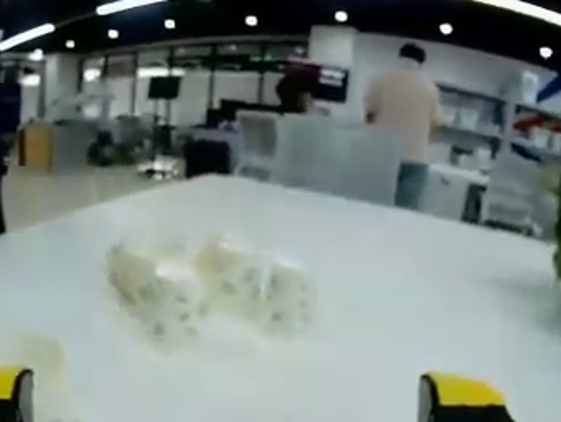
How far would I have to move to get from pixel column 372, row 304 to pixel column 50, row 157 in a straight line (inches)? Approximately 207.4 in.
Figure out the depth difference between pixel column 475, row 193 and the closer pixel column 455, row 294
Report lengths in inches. Looks like 79.1 in.
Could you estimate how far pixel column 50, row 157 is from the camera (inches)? Depth: 170.6 in.
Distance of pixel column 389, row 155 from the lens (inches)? Looks like 44.9 in.
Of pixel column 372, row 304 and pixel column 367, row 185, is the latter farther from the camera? yes
